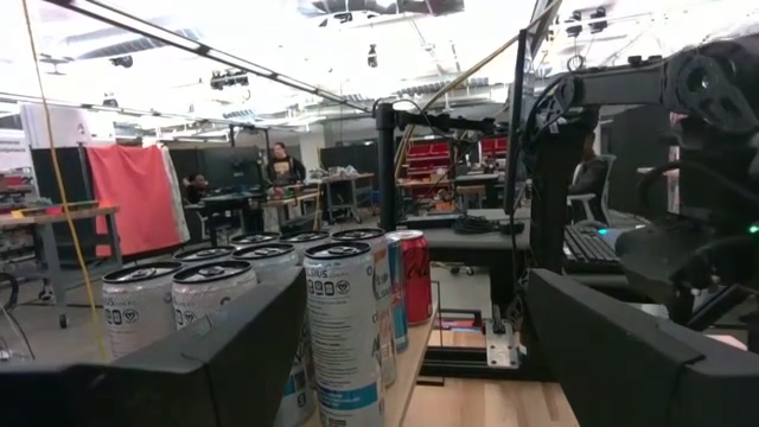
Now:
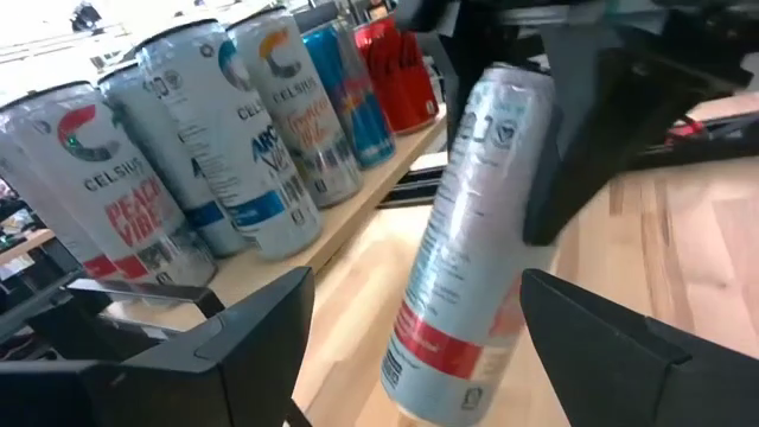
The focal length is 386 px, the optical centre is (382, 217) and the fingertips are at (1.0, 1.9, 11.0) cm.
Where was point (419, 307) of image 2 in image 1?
out of view
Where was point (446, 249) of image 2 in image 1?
out of view
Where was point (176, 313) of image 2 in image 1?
out of view
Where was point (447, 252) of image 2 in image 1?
out of view
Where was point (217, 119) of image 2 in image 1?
[360, 321]
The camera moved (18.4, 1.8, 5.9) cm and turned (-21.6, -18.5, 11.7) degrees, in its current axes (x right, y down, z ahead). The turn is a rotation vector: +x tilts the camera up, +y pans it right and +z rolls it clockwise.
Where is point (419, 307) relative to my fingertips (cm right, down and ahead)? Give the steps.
Same point in image 1: out of view, so can't triangulate
Depth ~ 16.5 cm
Right of the camera = (x - centre x) * depth / focal length = (419 - 382) * 16.5 / 386 = 1.6 cm
Down from the camera = (y - centre y) * depth / focal length = (307 - 217) * 16.5 / 386 = 3.8 cm
Offset = (right, down, depth) - fingertips = (1.6, 3.8, 16.5) - (1.0, 1.9, 11.0) = (0.6, 1.9, 5.5) cm
Between the fingers? no
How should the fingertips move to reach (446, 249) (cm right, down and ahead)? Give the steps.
Same point in image 1: out of view, so can't triangulate
Depth ~ 15.7 cm
Right of the camera = (x - centre x) * depth / focal length = (446 - 382) * 15.7 / 386 = 2.6 cm
Down from the camera = (y - centre y) * depth / focal length = (249 - 217) * 15.7 / 386 = 1.3 cm
Offset = (right, down, depth) - fingertips = (2.6, 1.3, 15.7) - (1.0, 1.9, 11.0) = (1.6, -0.6, 4.7) cm
Between the fingers? no
